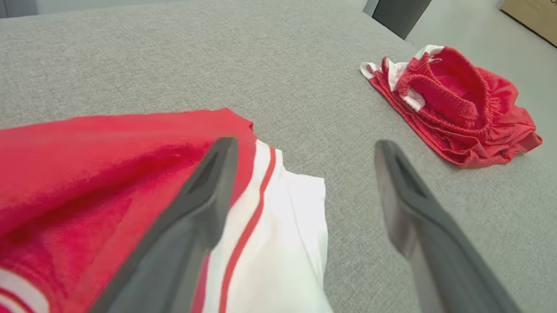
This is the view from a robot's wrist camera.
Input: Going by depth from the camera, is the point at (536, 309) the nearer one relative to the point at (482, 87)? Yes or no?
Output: Yes
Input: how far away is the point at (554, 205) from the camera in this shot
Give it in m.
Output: 0.357
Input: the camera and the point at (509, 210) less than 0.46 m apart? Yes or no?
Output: Yes
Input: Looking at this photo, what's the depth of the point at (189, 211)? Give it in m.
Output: 0.079
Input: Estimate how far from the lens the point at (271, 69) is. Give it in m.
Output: 0.331
